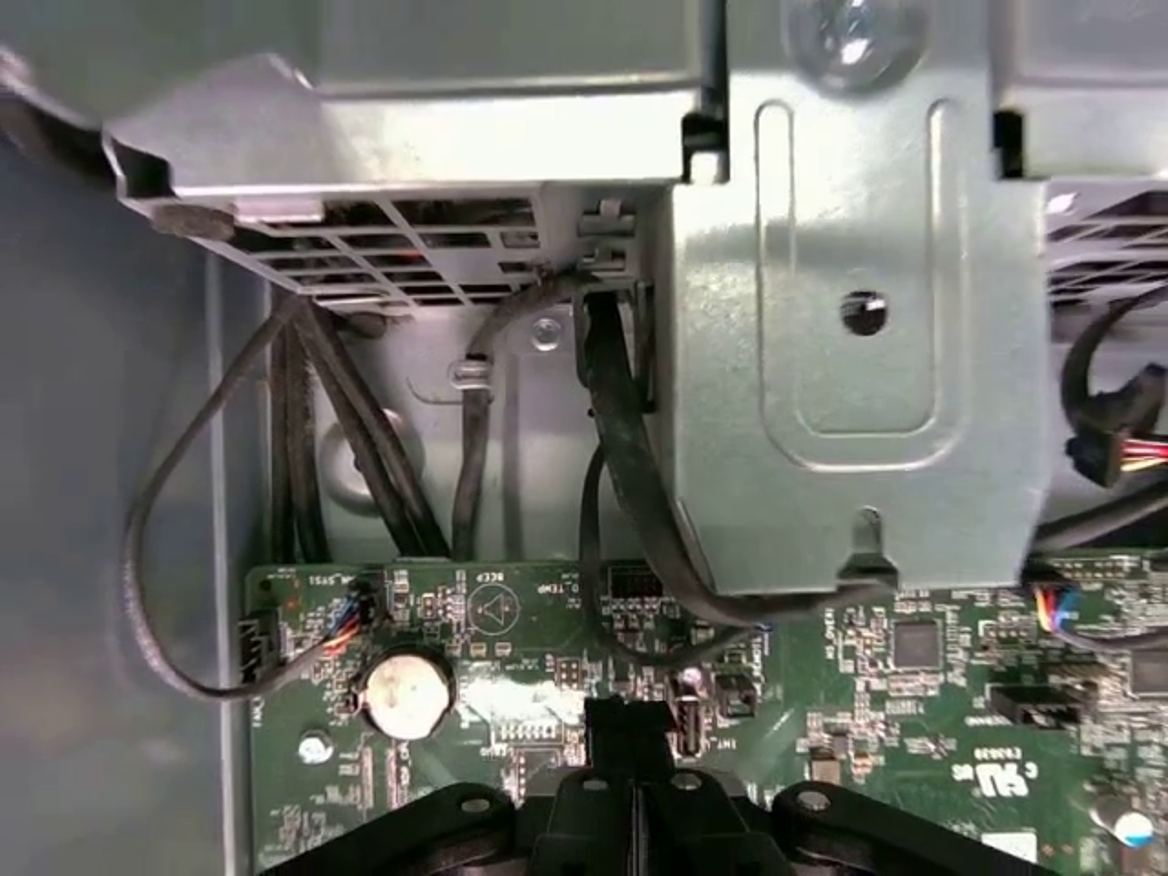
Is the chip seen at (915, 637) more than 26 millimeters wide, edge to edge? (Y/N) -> N
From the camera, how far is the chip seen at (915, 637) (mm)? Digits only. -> 174
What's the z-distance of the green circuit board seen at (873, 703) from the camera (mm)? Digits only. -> 175
